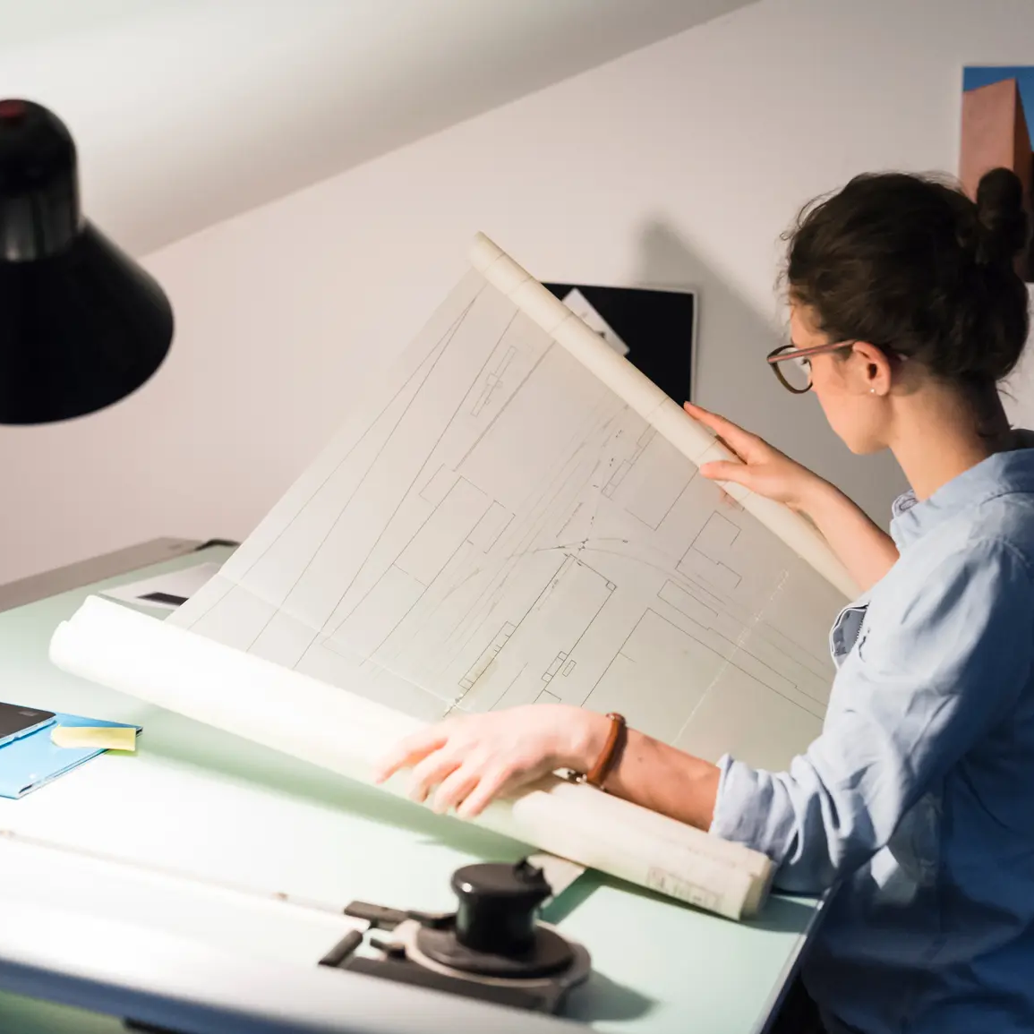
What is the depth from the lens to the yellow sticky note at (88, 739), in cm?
132.2
